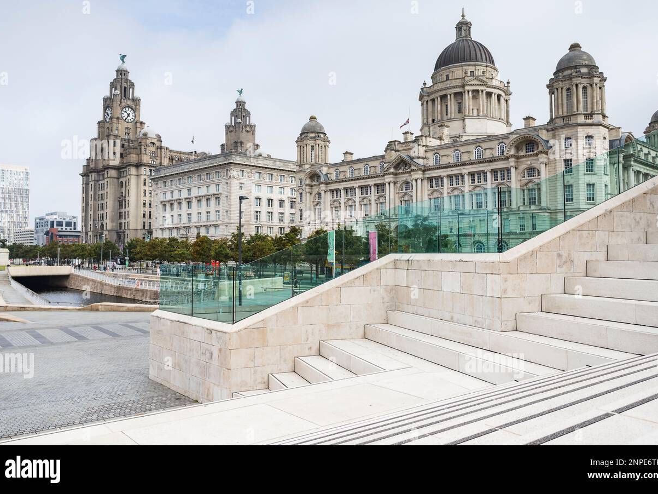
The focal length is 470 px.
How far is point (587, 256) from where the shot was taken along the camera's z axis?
11.0m

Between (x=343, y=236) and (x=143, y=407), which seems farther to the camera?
(x=343, y=236)

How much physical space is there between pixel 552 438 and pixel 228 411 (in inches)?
183

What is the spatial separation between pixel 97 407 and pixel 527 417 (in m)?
9.96

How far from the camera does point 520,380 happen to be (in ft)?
23.1

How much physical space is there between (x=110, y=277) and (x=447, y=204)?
60877mm

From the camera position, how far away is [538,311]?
398 inches

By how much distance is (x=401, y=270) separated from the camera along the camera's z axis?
43.0 ft

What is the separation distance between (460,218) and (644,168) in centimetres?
489

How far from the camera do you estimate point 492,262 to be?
33.0 ft

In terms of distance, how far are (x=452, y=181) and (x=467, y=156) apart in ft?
15.4

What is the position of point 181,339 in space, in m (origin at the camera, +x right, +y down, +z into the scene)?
(-3.86, 2.43, 12.43)

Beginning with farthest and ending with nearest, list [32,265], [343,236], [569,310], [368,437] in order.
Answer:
1. [32,265]
2. [343,236]
3. [569,310]
4. [368,437]

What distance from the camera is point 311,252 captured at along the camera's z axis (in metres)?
13.1

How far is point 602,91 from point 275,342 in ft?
229

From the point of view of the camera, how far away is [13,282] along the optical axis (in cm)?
6381

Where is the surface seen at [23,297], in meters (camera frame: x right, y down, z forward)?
(-29.77, 4.88, 46.42)

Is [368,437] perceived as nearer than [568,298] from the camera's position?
Yes

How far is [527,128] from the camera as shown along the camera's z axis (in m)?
71.4

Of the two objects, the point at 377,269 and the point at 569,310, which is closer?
the point at 569,310

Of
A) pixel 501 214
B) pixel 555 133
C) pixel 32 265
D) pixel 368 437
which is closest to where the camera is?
pixel 368 437

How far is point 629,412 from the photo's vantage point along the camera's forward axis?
4.14 metres

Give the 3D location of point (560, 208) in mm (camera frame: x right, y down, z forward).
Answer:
(5481, -913, 11179)
